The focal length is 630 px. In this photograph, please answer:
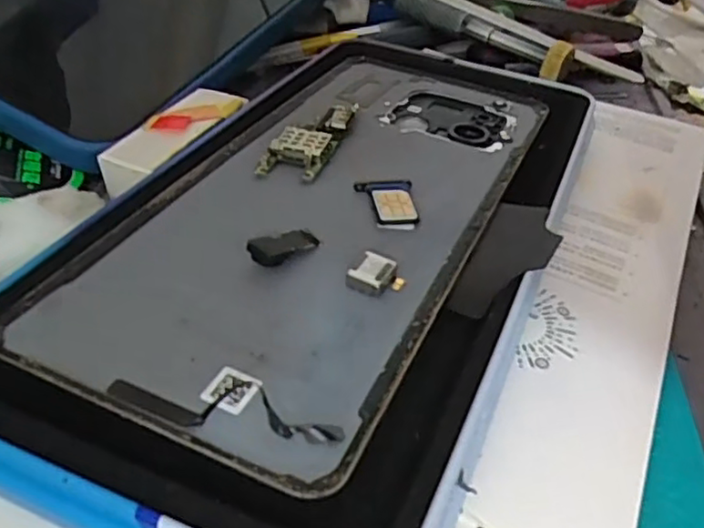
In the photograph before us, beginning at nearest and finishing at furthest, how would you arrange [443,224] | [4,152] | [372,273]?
[372,273], [443,224], [4,152]

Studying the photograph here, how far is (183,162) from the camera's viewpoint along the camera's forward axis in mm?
168

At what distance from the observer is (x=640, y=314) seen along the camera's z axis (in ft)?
0.500

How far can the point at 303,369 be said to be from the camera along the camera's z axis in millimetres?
119

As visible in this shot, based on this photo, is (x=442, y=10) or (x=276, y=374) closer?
(x=276, y=374)

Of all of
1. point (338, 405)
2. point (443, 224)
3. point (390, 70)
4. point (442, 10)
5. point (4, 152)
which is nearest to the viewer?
point (338, 405)

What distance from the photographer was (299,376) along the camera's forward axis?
11.7 centimetres

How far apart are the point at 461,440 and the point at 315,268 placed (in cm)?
5.3

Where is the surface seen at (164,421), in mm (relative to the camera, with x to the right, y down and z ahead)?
(-31, 27, 108)

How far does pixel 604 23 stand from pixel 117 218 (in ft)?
0.851

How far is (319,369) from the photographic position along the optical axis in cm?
11.8

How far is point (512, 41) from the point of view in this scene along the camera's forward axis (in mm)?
269

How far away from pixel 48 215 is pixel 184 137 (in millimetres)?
41

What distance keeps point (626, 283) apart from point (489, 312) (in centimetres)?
5.3

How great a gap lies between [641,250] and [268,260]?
104mm

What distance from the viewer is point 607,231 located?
0.584ft

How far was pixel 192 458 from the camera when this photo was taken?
10.3 cm

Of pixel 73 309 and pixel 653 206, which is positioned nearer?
pixel 73 309

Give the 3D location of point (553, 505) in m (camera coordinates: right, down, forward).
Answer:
(0.036, 0.043, 0.110)

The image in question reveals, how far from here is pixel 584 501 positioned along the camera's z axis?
111 mm

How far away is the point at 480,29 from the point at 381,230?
0.524ft

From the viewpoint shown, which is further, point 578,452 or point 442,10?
point 442,10

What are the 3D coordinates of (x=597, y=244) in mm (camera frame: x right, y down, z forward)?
(69, -5, 173)
